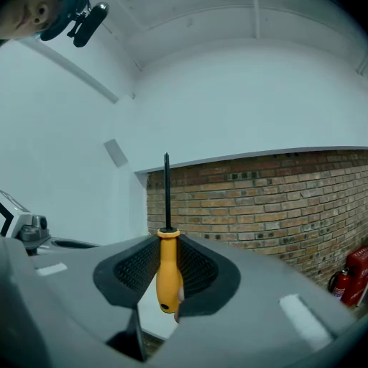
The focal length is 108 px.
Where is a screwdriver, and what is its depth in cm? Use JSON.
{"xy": [168, 277], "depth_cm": 9.0}
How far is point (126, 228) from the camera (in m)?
0.77
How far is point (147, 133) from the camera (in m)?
0.85
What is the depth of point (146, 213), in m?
0.93
